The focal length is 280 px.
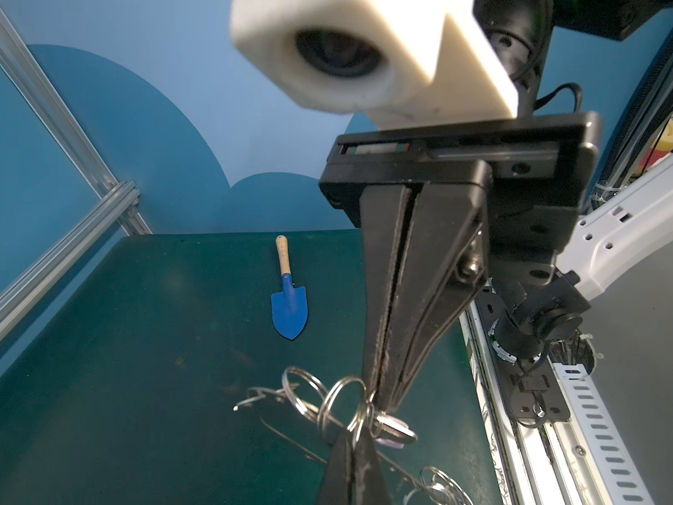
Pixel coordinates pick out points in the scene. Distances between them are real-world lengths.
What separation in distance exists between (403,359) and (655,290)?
61.5 cm

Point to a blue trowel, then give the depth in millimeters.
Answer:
[289,306], 472 millimeters

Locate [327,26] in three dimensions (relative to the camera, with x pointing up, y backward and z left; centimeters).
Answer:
(4.4, -6.5, 0.2)

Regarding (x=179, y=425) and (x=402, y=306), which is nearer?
(x=402, y=306)

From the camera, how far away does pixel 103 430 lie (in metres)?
0.36

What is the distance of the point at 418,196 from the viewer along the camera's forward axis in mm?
103

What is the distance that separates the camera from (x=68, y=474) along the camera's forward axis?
331 millimetres

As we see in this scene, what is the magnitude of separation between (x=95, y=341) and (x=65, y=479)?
193mm

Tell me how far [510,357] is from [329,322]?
0.26 meters

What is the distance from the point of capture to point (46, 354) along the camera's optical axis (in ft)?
1.50

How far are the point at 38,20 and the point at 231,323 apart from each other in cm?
50.5

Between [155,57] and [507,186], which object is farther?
[155,57]

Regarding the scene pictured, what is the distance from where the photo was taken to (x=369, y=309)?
3.97 inches

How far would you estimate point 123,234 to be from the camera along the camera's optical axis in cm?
66.1

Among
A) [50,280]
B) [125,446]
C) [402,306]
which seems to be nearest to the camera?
[402,306]

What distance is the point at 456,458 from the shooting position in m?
0.30

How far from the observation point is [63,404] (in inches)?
15.57

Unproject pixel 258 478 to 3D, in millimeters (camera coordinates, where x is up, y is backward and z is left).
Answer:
(-241, -306, 89)
